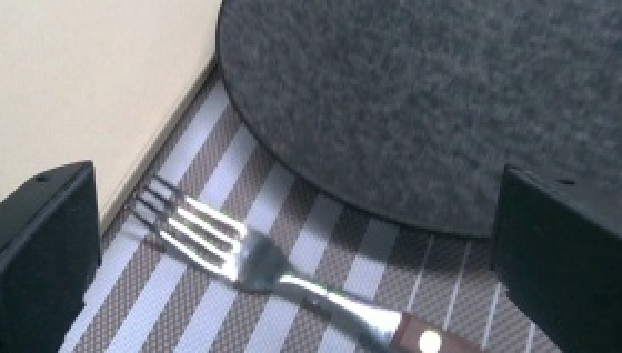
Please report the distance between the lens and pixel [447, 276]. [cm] 18.4 centimetres
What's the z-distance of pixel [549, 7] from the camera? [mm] 232 millimetres
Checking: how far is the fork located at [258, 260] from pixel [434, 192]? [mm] 69 millimetres
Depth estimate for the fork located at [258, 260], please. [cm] 18.4 centimetres
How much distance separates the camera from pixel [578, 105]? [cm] 20.5 centimetres
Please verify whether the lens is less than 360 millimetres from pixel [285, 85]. yes
